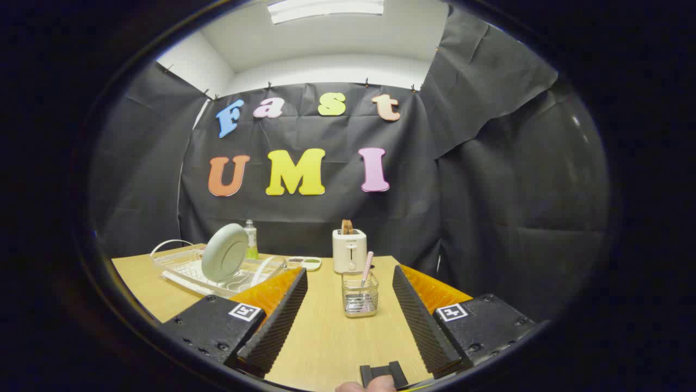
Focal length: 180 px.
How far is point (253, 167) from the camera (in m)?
0.93
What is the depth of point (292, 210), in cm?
93.4
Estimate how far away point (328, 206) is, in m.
0.96
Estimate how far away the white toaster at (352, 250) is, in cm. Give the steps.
True size: about 12.1 cm
Edges: (332, 251), (367, 250)
Apparent size = sqrt((367 - 332)^2 + (251 - 250)^2) = 35 px
Depth = focal length * true size / apparent size = 180 * 12.1 / 35 = 62.2 cm
